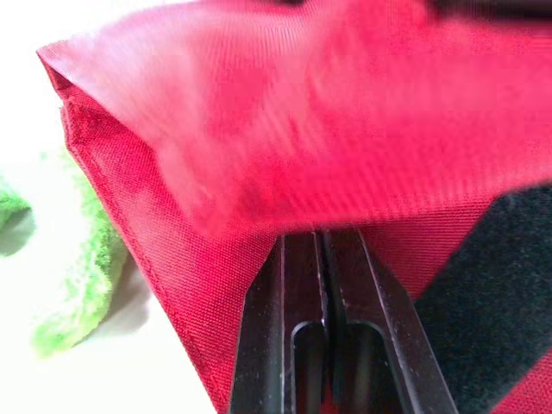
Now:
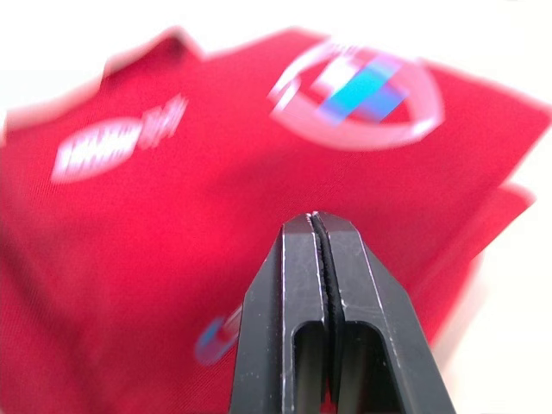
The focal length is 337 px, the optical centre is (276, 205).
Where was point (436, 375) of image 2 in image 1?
on the gripper
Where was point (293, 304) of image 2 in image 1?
moved
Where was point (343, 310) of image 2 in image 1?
on the gripper
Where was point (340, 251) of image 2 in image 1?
moved
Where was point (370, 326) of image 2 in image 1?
on the gripper
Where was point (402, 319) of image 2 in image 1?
on the gripper
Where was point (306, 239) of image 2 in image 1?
moved
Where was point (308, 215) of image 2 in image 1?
moved
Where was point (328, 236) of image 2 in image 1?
moved
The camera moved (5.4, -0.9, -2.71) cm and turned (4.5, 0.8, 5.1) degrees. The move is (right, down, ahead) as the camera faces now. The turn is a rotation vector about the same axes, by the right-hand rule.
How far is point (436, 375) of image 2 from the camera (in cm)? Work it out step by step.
Match in image 1: it moves with the camera, so can't triangulate
Estimated depth ≈ 5.2 cm
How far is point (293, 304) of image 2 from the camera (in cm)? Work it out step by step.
Match in image 1: it moved, so can't triangulate
Estimated depth ≈ 5.9 cm
